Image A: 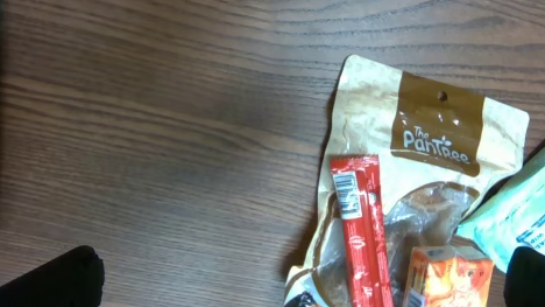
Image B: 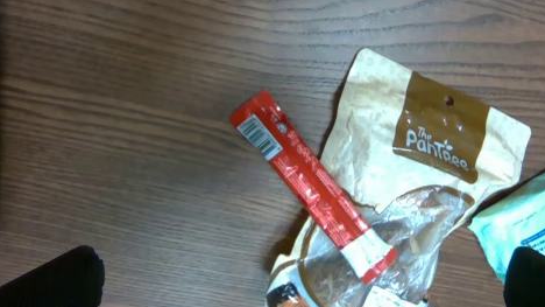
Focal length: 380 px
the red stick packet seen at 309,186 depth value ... 0.268 m
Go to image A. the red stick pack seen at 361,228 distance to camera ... 0.263 m
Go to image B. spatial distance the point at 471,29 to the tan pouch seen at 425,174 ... 0.110 m
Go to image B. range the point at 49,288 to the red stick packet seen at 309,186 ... 0.205 m
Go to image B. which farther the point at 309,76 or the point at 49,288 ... the point at 309,76
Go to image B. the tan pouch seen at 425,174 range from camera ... 0.258 m
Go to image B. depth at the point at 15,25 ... 0.247 m
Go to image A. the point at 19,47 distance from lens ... 0.254 m
